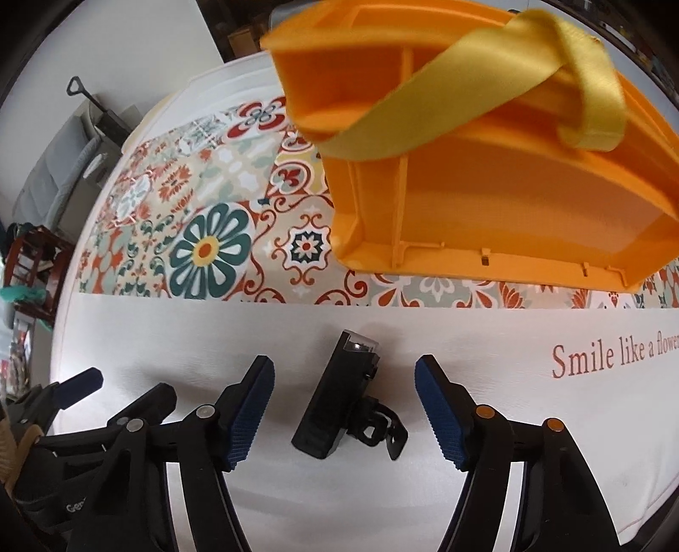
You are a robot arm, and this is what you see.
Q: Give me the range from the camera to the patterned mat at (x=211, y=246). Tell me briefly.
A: The depth at the patterned mat at (x=211, y=246) is 201 mm.
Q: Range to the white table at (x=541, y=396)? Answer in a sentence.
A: The z-distance from the camera to the white table at (x=541, y=396) is 130 mm.
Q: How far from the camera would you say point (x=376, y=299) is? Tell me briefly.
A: The distance from the camera to point (x=376, y=299) is 168 mm.
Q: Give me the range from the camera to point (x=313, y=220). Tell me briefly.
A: Point (x=313, y=220) appears at a camera distance of 194 mm.
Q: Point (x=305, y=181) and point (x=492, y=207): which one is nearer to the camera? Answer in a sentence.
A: Of point (x=305, y=181) and point (x=492, y=207), the lower depth value goes to point (x=492, y=207).
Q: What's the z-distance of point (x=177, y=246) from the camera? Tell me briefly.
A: The camera is separated from point (x=177, y=246) by 208 mm.
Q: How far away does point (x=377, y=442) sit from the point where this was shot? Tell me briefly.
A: The camera sees point (x=377, y=442) at a depth of 112 mm.
